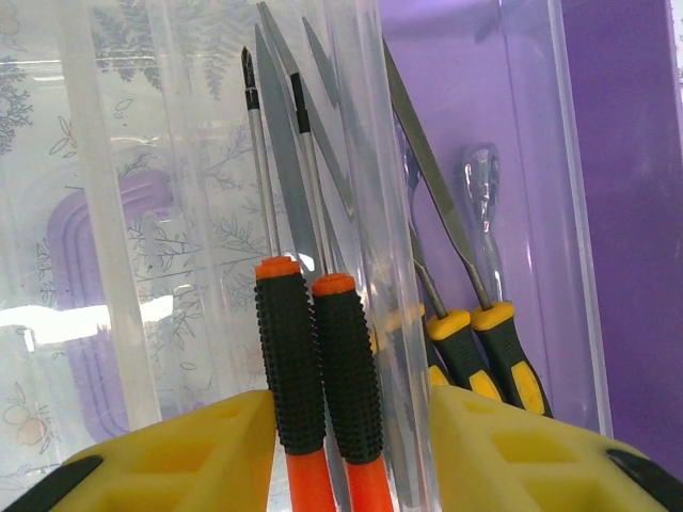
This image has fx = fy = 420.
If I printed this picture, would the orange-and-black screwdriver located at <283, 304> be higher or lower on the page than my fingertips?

Higher.

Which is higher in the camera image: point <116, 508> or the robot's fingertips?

The robot's fingertips.

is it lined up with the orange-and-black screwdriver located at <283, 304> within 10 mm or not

No.

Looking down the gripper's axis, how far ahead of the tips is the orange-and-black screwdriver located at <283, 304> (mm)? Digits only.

12

